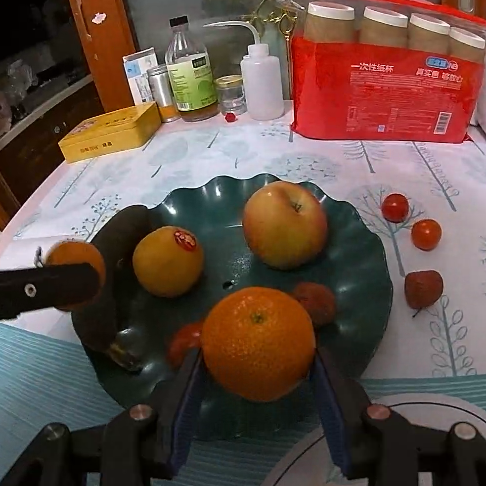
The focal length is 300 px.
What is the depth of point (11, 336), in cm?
23.2
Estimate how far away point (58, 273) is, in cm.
11.1
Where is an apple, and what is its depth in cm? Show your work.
Position in the image: (285, 224)
Edge pixels: (263, 186), (304, 262)
Span in the image = sqrt((304 - 263)^2 + (262 - 186)^2) = 86 px
Physical span: about 6.2 cm
Distance from the camera = focal length * physical span / span in the image = 300 * 6.2 / 86 = 21.6 cm
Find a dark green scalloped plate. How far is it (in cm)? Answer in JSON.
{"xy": [351, 264], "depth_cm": 22.8}
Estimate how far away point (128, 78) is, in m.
0.461
